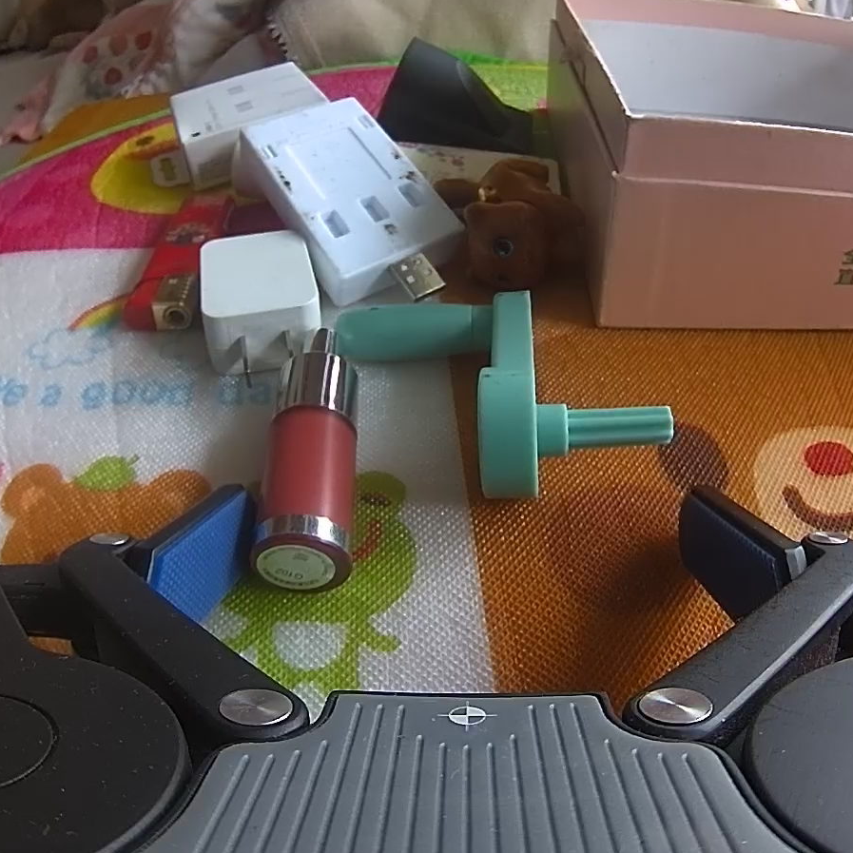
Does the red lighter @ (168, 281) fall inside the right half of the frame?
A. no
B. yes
A. no
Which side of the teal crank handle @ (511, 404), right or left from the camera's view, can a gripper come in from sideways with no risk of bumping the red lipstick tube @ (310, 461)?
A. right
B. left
A. right
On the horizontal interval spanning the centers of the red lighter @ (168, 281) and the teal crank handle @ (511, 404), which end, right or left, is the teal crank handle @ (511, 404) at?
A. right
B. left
A. right
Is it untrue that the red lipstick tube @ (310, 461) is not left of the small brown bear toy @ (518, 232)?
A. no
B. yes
B. yes
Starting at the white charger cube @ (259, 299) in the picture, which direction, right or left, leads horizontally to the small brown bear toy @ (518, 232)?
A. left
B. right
B. right
